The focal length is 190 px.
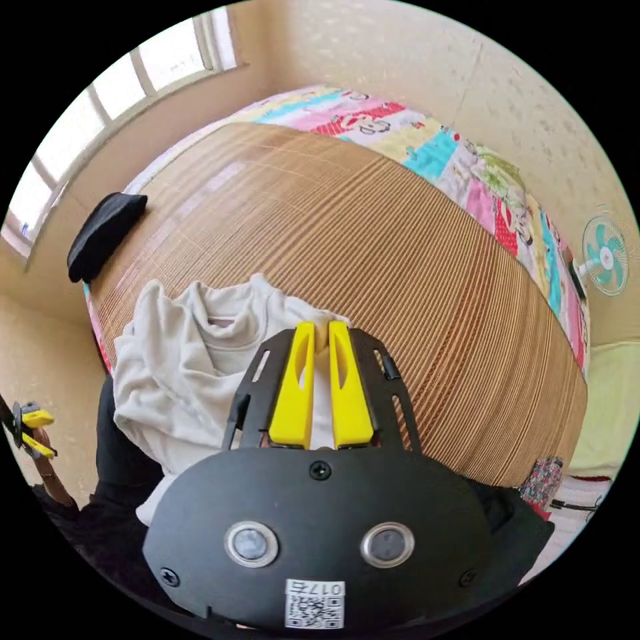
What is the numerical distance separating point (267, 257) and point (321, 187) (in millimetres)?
201

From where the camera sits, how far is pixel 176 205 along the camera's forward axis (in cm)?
33.3

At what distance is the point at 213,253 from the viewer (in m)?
0.300

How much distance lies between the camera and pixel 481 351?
0.263 meters

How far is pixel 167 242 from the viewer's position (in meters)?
0.311

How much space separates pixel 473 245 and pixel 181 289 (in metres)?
0.606

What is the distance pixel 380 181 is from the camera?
1.103 feet

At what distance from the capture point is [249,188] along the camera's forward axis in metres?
0.332

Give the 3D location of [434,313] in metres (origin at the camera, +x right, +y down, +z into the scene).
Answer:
(0.200, -0.022, 0.280)

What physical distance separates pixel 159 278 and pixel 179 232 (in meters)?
0.111

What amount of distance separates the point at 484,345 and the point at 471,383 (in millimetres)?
78

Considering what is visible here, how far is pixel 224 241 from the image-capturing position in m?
0.305

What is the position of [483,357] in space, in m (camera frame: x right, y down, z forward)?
(0.306, 0.057, 0.259)

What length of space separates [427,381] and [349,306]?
0.170 metres

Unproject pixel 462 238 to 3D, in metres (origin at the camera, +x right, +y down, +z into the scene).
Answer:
(0.323, -0.193, 0.311)

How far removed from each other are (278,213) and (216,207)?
150 millimetres

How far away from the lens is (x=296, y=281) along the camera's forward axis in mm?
288

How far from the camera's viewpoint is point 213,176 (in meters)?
0.349
